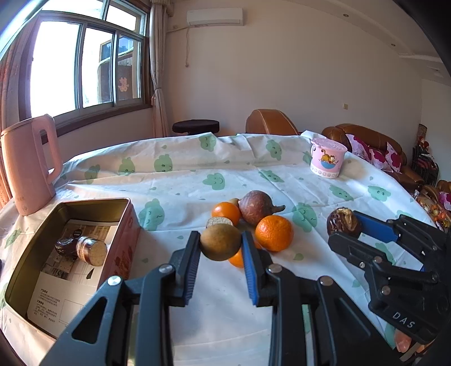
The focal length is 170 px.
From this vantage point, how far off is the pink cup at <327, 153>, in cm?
35.1
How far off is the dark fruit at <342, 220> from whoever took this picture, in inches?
4.6
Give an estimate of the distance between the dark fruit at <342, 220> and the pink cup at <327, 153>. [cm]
30.6
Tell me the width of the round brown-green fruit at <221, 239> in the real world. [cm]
2.6
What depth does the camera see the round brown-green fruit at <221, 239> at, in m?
0.106
